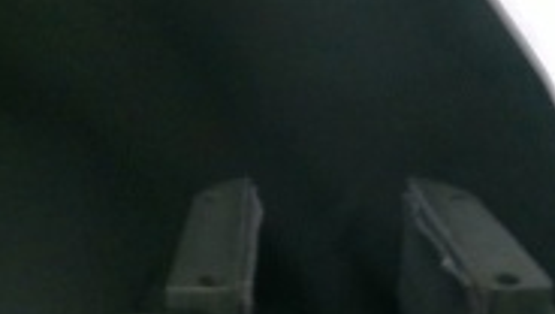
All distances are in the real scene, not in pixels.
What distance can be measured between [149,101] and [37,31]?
0.036m

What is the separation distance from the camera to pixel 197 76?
16.1cm

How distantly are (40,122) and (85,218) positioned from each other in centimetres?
3.0

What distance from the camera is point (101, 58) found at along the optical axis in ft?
0.537

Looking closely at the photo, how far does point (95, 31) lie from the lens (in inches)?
6.56

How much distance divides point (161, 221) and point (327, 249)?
36 mm

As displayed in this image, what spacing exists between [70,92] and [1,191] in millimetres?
29

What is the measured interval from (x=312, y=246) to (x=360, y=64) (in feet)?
0.171

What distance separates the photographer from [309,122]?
15.2 centimetres

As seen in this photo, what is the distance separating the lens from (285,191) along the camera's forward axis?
0.465 feet

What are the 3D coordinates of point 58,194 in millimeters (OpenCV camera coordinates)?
(-50, 9, 148)

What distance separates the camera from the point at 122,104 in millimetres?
158

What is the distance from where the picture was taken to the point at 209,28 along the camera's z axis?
16.7 cm

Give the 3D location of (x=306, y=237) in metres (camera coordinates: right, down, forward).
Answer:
(0.006, 0.017, 0.136)

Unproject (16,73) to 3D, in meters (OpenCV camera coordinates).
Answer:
(-0.065, -0.020, 0.163)

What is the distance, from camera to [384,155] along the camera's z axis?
150 mm

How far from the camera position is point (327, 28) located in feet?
0.550
